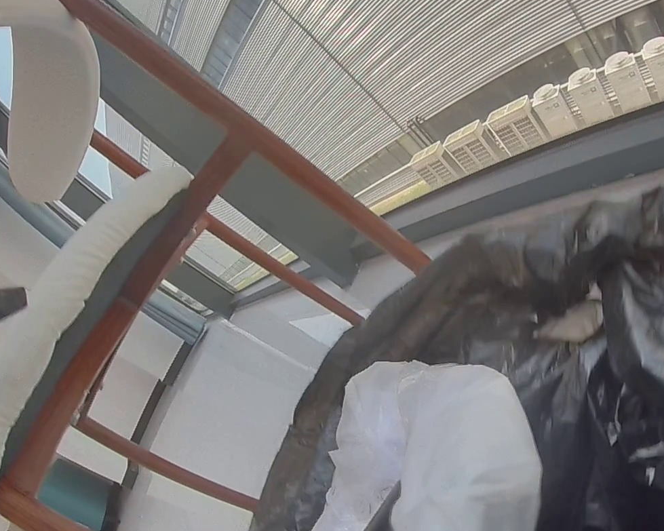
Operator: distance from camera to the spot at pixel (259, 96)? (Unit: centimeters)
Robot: Around 81.5 cm
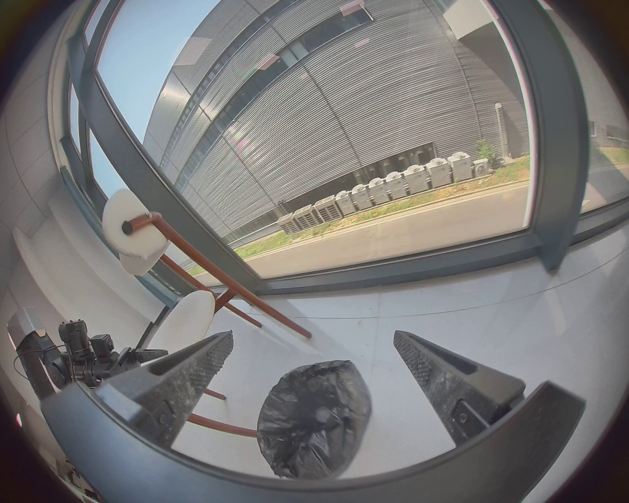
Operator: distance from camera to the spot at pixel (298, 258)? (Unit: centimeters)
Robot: Around 86.1 cm
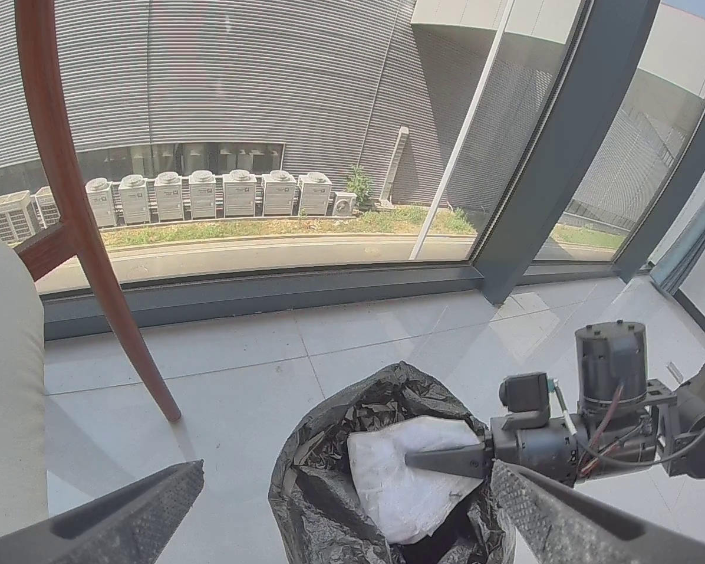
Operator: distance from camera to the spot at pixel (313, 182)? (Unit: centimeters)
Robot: Around 64.8 cm
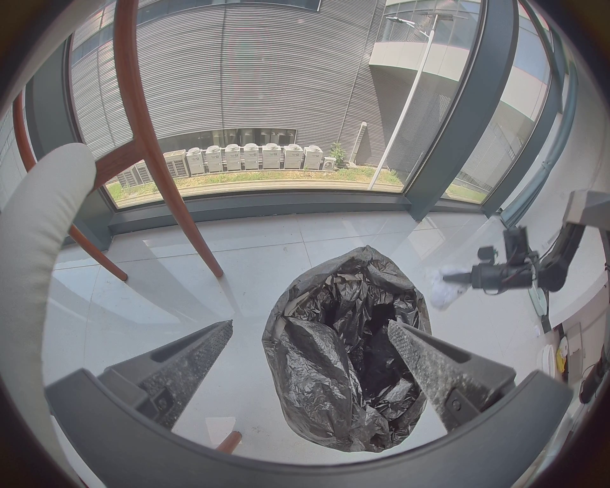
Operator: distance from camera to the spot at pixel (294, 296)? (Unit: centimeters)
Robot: Around 18.9 cm
